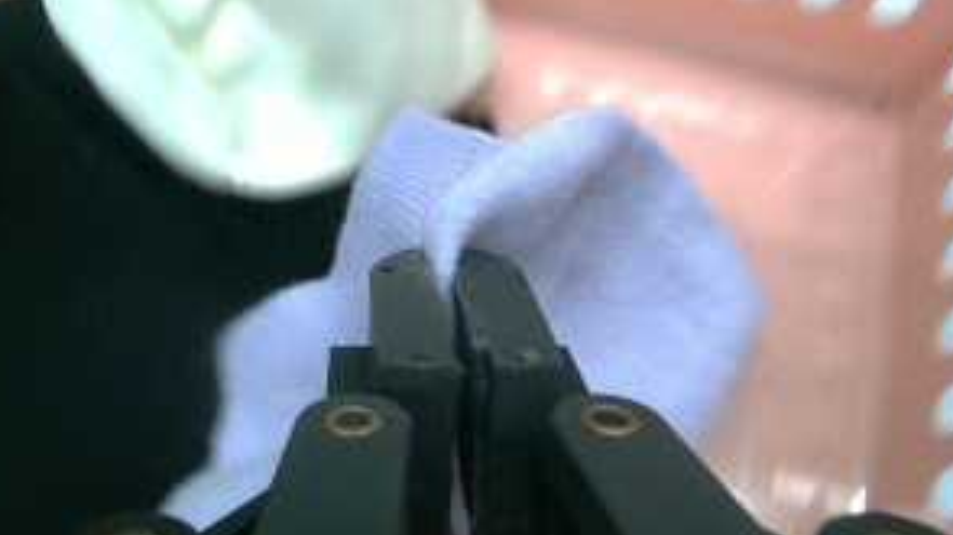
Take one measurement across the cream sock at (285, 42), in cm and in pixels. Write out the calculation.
Real size ≈ 8.8 cm
Edges: (66, 42), (491, 42)
Size in pixels = 491 - 66 = 425 px
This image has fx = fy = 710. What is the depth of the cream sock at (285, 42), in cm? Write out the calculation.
Depth = focal length × real size / size in pixels = 710 × 8.8 / 425 = 14.7 cm
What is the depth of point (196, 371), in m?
0.13
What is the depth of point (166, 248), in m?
0.15
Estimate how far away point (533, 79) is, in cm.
17.4
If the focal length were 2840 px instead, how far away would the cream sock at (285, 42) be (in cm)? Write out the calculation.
Depth = focal length × real size / size in pixels = 2840 × 8.8 / 425 = 58.8 cm
